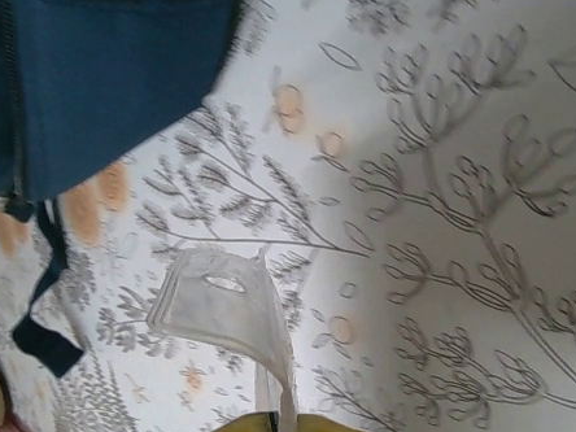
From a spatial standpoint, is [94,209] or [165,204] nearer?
[165,204]

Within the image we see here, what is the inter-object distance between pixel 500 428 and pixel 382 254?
2.03 inches

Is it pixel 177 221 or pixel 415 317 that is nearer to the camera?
pixel 415 317

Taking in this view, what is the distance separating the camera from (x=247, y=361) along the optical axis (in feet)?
0.62

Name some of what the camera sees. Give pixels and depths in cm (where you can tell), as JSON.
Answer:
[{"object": "clear plastic packet", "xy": [219, 308]}, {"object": "dangling strap", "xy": [48, 345], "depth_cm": 29.1}]

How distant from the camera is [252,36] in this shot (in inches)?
6.07

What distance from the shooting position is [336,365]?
15.6 cm

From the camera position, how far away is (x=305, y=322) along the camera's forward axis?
162 mm

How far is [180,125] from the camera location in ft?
0.62

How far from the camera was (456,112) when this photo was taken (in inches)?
4.54

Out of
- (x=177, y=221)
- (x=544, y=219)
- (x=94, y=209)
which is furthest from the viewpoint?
(x=94, y=209)

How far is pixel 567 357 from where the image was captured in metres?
0.11

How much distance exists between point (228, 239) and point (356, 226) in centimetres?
5.7

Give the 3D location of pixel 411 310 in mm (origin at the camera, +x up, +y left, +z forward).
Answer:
(-25, -33, 133)

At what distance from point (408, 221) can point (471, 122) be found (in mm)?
29

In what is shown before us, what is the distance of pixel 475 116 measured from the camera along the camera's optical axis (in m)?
0.11

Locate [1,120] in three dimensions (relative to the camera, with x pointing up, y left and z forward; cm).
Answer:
(3.0, 9.0, 15.8)

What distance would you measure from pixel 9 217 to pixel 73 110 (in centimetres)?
24.0
